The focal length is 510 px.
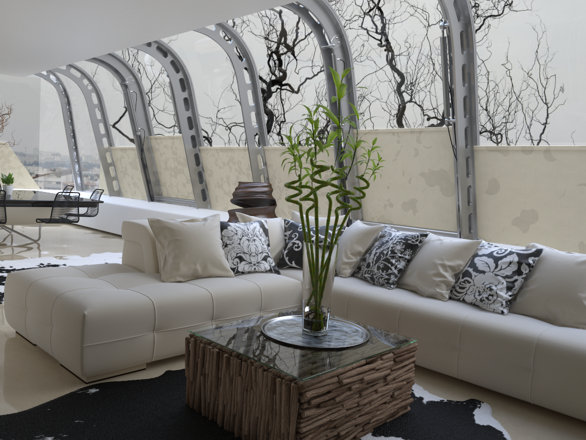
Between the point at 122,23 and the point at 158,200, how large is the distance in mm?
4258

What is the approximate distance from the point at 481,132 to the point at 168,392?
12.4ft

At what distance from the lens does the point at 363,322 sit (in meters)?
3.78

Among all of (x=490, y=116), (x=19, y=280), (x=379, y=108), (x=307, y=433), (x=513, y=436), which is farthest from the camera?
(x=379, y=108)

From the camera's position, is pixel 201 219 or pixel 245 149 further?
pixel 245 149

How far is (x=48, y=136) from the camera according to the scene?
11.3 metres

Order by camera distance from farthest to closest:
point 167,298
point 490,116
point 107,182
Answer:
point 107,182 > point 490,116 > point 167,298

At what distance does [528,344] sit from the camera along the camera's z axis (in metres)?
2.98

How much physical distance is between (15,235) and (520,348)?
347 inches

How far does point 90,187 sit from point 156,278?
881cm

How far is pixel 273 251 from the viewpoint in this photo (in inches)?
181

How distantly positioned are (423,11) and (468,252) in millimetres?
2554

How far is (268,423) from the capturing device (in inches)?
92.4

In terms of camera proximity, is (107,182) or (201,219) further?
(107,182)

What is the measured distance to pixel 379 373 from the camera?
2.59 metres

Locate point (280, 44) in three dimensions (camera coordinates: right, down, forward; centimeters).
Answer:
(-16, -220, 636)

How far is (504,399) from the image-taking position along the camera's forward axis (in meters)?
3.18

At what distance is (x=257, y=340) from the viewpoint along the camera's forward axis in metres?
2.69

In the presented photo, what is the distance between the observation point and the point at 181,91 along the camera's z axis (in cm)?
792

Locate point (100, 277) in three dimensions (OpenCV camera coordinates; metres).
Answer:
(-1.47, 0.43, 3.87)

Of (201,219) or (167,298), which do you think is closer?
(167,298)

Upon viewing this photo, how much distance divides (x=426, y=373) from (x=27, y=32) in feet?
20.0

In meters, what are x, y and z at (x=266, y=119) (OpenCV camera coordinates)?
(-0.37, -1.39, 7.05)
